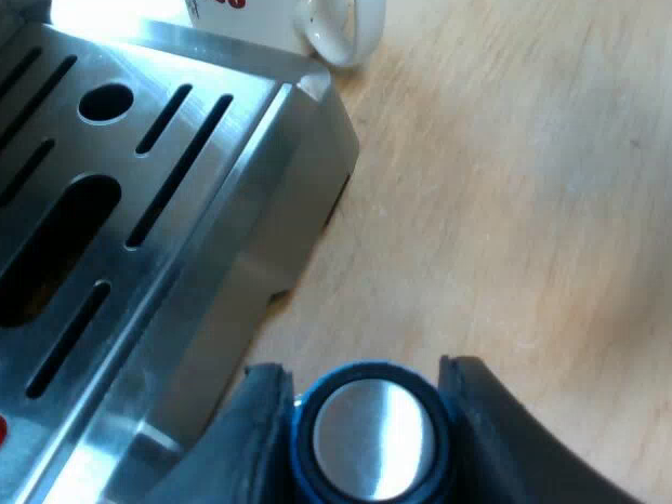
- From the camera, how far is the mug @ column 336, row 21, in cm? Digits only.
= 29.1
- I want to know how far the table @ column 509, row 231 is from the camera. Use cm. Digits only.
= 26.0
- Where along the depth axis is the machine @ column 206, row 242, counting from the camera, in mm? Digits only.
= 196
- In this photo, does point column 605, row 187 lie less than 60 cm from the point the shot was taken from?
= Yes.
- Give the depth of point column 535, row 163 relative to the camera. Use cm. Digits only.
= 27.8
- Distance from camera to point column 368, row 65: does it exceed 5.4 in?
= Yes.
